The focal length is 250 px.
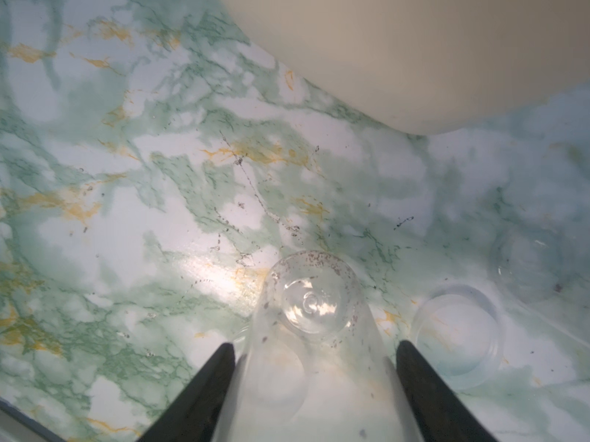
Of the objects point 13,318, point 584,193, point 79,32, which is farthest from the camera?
point 13,318

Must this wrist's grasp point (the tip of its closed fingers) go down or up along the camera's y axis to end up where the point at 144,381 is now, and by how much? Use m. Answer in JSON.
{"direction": "down", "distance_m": 0.066}

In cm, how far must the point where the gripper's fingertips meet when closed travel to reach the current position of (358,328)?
9.1

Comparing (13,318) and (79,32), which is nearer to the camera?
(79,32)

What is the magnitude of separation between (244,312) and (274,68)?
0.531ft

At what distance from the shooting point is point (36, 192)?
19.4 cm

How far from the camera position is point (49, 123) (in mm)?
188

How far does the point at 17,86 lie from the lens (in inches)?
7.38

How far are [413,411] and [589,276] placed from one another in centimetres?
17.9

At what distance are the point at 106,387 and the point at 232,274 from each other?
13.4 centimetres

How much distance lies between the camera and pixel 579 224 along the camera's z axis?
0.153 metres

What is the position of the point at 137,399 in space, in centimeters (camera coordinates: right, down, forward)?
(-12.2, 12.9, 20.0)

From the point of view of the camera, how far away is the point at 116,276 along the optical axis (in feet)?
0.634

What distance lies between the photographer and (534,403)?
0.547ft

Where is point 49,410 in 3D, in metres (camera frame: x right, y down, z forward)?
(-0.195, 0.140, 0.210)

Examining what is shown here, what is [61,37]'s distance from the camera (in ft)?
0.592

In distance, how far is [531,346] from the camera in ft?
0.537

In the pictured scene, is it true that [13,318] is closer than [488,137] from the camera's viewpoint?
No

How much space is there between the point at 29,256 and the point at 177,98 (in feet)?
0.529

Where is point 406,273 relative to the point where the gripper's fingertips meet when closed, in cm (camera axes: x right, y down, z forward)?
(7.3, -1.5, 7.3)

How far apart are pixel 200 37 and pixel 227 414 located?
20.1 centimetres

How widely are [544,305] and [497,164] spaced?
0.096 m

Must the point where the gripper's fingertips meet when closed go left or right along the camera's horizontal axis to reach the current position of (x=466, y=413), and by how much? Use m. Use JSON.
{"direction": "right", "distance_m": 0.039}

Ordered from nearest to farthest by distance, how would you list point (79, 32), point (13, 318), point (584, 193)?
point (584, 193), point (79, 32), point (13, 318)

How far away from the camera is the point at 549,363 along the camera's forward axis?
16.3 centimetres

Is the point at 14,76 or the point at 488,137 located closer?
the point at 488,137

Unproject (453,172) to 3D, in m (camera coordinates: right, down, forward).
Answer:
(0.106, -0.031, 0.160)
